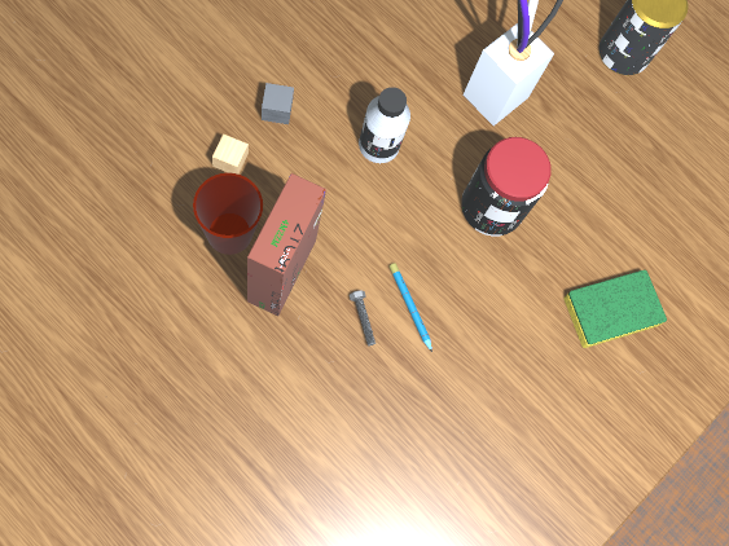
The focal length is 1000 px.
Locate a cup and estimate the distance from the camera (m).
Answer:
(228,211), 1.124 m

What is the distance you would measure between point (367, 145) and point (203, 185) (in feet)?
0.674

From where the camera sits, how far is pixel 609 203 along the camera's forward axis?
1.188m

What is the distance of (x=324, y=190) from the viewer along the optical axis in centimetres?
97.5

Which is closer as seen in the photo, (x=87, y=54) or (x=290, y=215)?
(x=290, y=215)

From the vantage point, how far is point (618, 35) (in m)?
1.183

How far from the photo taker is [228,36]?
1196 millimetres

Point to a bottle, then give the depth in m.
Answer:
[385, 126], 1.084 m

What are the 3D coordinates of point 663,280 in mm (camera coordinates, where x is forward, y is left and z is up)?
(1168, -347, -8)

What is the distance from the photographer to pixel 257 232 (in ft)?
3.705

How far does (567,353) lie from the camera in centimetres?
112.9

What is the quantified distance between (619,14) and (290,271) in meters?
0.513

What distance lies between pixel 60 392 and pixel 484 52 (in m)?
0.590

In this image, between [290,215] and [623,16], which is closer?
[290,215]

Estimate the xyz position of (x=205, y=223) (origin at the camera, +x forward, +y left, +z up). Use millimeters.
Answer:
(1091, 175, 55)

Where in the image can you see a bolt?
(363, 316)

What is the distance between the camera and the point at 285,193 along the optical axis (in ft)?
3.182

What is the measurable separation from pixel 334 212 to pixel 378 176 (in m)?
0.070

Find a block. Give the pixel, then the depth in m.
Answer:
(229,154), 1.119 m

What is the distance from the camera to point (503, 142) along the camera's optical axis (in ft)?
3.467

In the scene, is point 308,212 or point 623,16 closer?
point 308,212
